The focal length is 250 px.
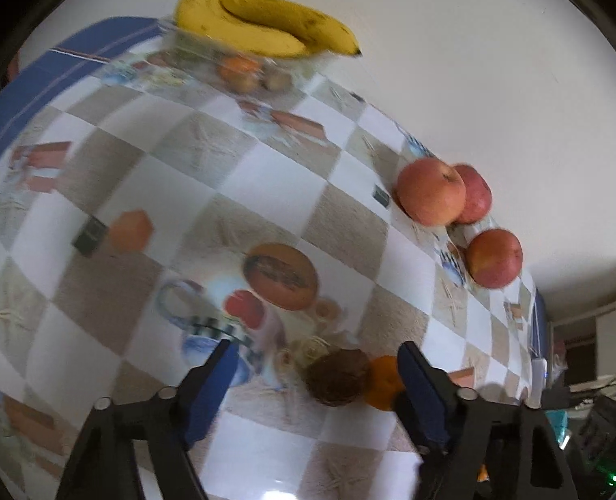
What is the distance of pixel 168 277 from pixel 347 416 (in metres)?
0.148

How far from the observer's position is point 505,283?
228 millimetres

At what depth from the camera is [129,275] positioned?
0.119 m

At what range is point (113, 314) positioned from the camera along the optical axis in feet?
0.353

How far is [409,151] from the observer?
292mm

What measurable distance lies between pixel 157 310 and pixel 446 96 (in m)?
0.376

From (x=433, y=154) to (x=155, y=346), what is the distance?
1.295 feet

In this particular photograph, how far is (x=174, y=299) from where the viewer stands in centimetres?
12.7

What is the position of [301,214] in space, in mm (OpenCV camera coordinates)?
(-5, -25, 179)

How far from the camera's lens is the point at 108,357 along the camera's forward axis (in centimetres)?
9.7

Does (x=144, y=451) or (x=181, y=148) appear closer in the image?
(x=144, y=451)

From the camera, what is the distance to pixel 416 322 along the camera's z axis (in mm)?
189

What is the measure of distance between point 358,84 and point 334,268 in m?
0.267

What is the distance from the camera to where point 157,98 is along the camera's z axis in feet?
0.544

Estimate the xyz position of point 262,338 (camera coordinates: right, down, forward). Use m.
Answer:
(-0.028, 0.053, 0.140)

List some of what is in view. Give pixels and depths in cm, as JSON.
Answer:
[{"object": "orange", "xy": [383, 381], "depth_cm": 13.3}, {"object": "brown fruit", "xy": [338, 377], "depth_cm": 12.5}]

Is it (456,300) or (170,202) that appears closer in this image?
(170,202)

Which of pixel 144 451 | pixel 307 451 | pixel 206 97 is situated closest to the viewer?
pixel 144 451
